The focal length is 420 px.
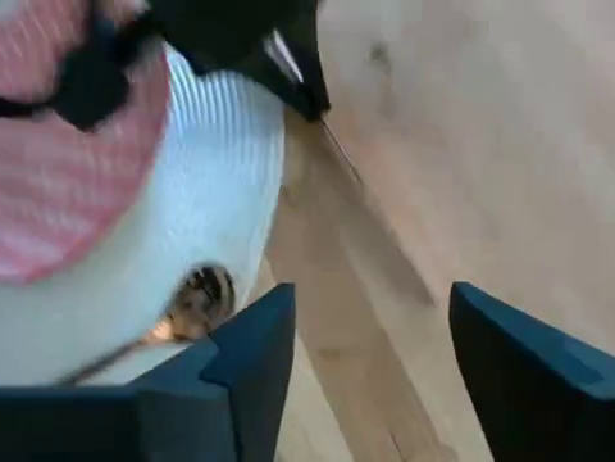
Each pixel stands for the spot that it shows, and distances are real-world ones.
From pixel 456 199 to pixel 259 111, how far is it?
13.0cm

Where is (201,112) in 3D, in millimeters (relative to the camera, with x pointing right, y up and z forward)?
(-66, 75, 270)

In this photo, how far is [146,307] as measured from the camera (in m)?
0.259

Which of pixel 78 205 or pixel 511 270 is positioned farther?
pixel 78 205

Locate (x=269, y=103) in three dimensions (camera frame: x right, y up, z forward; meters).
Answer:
(-0.023, 0.078, 0.259)

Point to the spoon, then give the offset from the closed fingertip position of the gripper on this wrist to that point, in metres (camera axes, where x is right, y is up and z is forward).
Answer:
(192, 302), offset (-0.086, -0.023, 0.141)

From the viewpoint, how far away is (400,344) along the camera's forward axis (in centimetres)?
21.0

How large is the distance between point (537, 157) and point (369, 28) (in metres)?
0.125

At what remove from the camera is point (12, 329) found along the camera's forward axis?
0.965ft

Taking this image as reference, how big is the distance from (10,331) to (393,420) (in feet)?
0.850

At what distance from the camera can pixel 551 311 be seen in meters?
0.189

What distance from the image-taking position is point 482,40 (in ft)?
0.737

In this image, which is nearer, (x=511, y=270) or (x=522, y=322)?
(x=522, y=322)

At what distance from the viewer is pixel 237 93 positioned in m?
0.266

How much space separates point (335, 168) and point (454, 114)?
0.236 feet

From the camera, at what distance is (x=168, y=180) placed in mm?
268

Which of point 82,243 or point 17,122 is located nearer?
point 82,243

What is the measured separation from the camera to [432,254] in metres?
0.213
